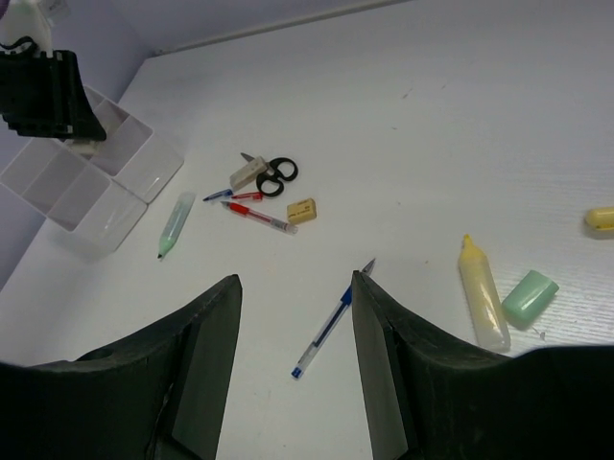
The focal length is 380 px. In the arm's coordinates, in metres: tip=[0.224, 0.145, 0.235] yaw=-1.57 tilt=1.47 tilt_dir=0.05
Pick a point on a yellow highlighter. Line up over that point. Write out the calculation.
Yellow highlighter: pixel (489, 323)
Where the gripper would land: (414, 386)
Gap right in the picture ≈ 0.069 m
Gap up in the picture ≈ 0.039 m
Picture right, in the arm's axes = (cos(yaw), sin(yaw)) = (cos(-1.57), sin(-1.57)) = (0.001, -1.000)
Picture up, in the arm's axes = (-sin(yaw), cos(yaw)) = (1.000, 0.001)
Move = gap right × picture right + gap up × picture up = 0.069 × (0.001, -1.000) + 0.039 × (1.000, 0.001) = (0.039, -0.069) m
Goal = tip + move = (0.224, 0.145) + (0.039, -0.069) = (0.263, 0.076) m
Length of the move = √(0.039² + (-0.069)²) = 0.079 m
Lined up to begin with (within 0.02 m)? 0.079 ≥ 0.02, so no
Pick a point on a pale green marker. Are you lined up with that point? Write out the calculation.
Pale green marker: pixel (176, 222)
Where the gripper would land: (414, 386)
Gap right in the picture ≈ -0.288 m
Gap up in the picture ≈ 0.236 m
Picture right, in the arm's axes = (cos(yaw), sin(yaw)) = (cos(-1.57), sin(-1.57)) = (0.001, -1.000)
Picture up, in the arm's axes = (-sin(yaw), cos(yaw)) = (1.000, 0.001)
Move = gap right × picture right + gap up × picture up = -0.288 × (0.001, -1.000) + 0.236 × (1.000, 0.001) = (0.236, 0.288) m
Goal = tip + move = (0.224, 0.145) + (0.236, 0.288) = (0.460, 0.433) m
Length of the move = √(0.236² + 0.288²) = 0.372 m
Lined up (within 0.02 m)? 0.372 ≥ 0.02, so no
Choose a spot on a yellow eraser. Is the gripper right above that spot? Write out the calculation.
Yellow eraser: pixel (301, 211)
Where the gripper would land: (414, 386)
Gap right in the picture ≈ -0.095 m
Gap up in the picture ≈ 0.197 m
Picture right, in the arm's axes = (cos(yaw), sin(yaw)) = (cos(-1.57), sin(-1.57)) = (0.001, -1.000)
Picture up, in the arm's axes = (-sin(yaw), cos(yaw)) = (1.000, 0.001)
Move = gap right × picture right + gap up × picture up = -0.095 × (0.001, -1.000) + 0.197 × (1.000, 0.001) = (0.197, 0.095) m
Goal = tip + move = (0.224, 0.145) + (0.197, 0.095) = (0.421, 0.240) m
Length of the move = √(0.197² + 0.095²) = 0.219 m
Lined up (within 0.02 m)? 0.219 ≥ 0.02, so no
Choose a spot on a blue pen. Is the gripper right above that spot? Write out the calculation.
Blue pen: pixel (343, 304)
Where the gripper would land: (414, 386)
Gap right in the picture ≈ -0.055 m
Gap up in the picture ≈ 0.080 m
Picture right, in the arm's axes = (cos(yaw), sin(yaw)) = (cos(-1.57), sin(-1.57)) = (0.001, -1.000)
Picture up, in the arm's axes = (-sin(yaw), cos(yaw)) = (1.000, 0.001)
Move = gap right × picture right + gap up × picture up = -0.055 × (0.001, -1.000) + 0.080 × (1.000, 0.001) = (0.080, 0.055) m
Goal = tip + move = (0.224, 0.145) + (0.080, 0.055) = (0.304, 0.200) m
Length of the move = √(0.080² + 0.055²) = 0.097 m
Lined up (within 0.02 m)? 0.097 ≥ 0.02, so no
